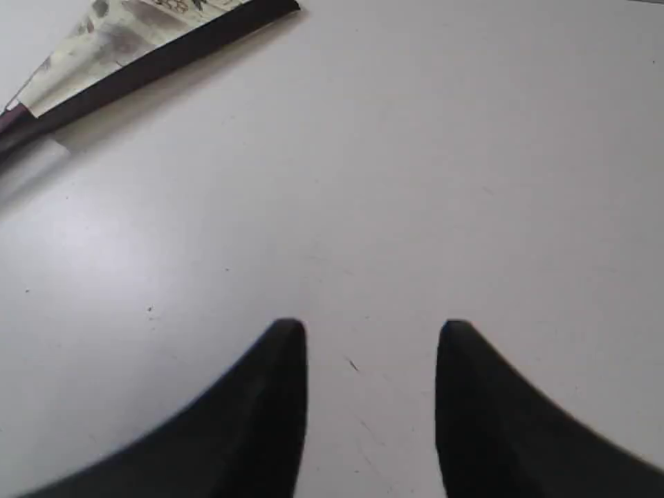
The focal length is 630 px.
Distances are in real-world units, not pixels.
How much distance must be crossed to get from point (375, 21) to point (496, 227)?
0.19 m

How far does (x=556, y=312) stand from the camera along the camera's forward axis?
0.35m

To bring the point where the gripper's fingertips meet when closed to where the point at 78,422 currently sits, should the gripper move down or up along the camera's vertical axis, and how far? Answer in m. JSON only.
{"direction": "down", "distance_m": 0.067}

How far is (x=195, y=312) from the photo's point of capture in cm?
36.4

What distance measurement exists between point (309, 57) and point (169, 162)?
0.12m

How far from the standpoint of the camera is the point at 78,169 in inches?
16.22

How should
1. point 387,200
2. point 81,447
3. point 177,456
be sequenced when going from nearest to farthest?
point 177,456
point 81,447
point 387,200

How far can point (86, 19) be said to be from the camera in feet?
1.54

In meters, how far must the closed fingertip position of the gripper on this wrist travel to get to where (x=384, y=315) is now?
0.23

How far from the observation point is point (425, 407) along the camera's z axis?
13.05 inches

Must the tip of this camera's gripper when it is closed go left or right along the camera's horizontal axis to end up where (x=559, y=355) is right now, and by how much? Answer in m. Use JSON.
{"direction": "right", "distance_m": 0.116}

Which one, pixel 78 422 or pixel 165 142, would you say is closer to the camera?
pixel 78 422

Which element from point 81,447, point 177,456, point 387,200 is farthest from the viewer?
point 387,200

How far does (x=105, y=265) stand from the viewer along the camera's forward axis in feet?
1.25

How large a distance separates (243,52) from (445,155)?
0.17 m

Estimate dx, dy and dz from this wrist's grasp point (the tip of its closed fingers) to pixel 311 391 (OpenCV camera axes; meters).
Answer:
(-0.019, 0.053, 0.218)

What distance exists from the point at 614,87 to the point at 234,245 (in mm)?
278

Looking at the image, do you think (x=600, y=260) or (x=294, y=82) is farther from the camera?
(x=294, y=82)

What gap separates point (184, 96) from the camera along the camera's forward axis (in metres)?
0.43

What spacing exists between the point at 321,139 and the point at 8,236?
198 millimetres

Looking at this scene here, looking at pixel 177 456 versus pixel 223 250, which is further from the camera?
pixel 223 250

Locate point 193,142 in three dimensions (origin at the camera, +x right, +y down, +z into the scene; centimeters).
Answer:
(-9.0, -6.9, 41.4)

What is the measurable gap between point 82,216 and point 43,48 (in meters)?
0.15

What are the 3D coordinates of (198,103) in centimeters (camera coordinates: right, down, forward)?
(-9.0, -9.9, 42.8)

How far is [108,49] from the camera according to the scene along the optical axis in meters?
0.45

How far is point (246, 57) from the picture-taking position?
44.6 centimetres

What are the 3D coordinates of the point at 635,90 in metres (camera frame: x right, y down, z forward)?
(0.209, -0.109, 0.416)
